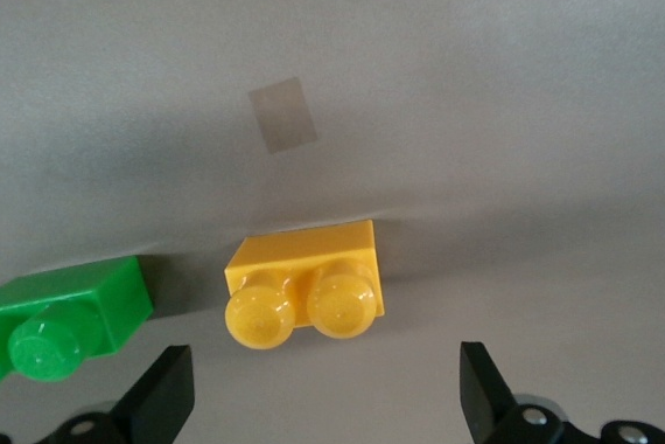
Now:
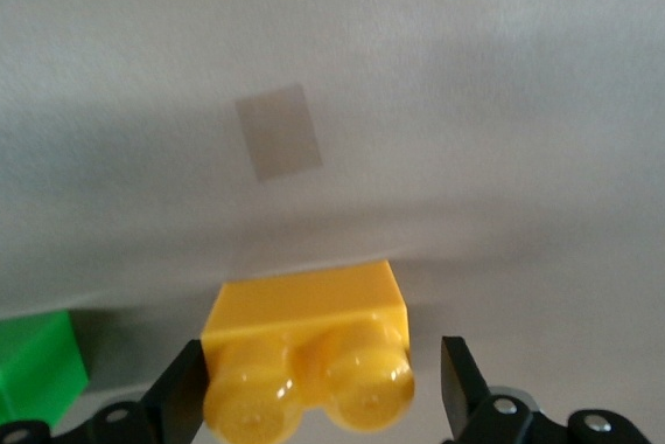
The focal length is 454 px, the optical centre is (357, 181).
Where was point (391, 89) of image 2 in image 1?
[368, 76]
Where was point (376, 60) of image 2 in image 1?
[354, 54]
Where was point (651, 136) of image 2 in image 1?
[593, 102]
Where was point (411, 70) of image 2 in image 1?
[382, 60]
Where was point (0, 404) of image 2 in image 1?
[96, 312]
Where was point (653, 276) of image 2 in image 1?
[606, 222]
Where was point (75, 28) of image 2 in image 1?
[131, 46]
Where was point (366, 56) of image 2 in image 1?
[346, 52]
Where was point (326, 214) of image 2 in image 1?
[322, 177]
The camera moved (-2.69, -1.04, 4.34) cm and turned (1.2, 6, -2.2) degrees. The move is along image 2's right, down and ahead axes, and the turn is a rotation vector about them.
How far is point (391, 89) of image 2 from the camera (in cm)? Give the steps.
Same point in image 1: (368, 76)
Lens distortion: small
Without the rotation = (368, 76) rotated by (-1.2, -6, 2.2) degrees = (324, 85)
Disparity in x = 324 − 391 = -67 px
Pixels from centre = 324 − 357 = -33 px
Depth = (focal length × move right − pixels from centre × move ahead) ÷ disparity = (454 × (-2.69) − (-33) × 4.34) ÷ (-67) = (-1221.26 − (-143.22)) ÷ (-67) = -1078.04 ÷ (-67) = 16.1 cm
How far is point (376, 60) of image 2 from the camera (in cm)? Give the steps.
Same point in image 1: (354, 54)
Lens distortion: small
Without the rotation = (354, 54) rotated by (-1.2, -6, 2.2) degrees = (311, 63)
Disparity in x = 311 − 376 = -65 px
Pixels from centre = 311 − 357 = -46 px
Depth = (focal length × move right − pixels from centre × move ahead) ÷ disparity = (454 × (-2.69) − (-46) × 4.34) ÷ (-65) = (-1221.26 − (-199.64)) ÷ (-65) = -1021.62 ÷ (-65) = 15.7 cm
